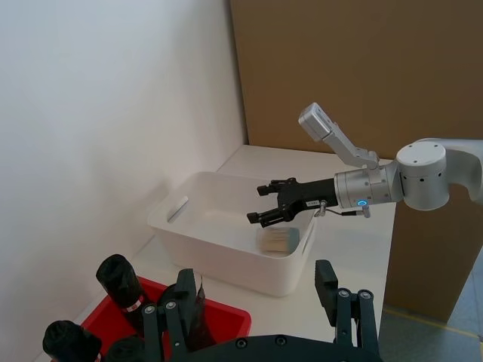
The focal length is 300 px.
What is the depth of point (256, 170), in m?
0.874
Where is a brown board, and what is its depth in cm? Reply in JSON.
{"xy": [391, 68], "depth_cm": 70.5}
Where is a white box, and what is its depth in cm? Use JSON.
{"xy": [205, 231], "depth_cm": 68.3}
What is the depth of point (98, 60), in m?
0.512
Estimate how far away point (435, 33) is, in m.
0.633
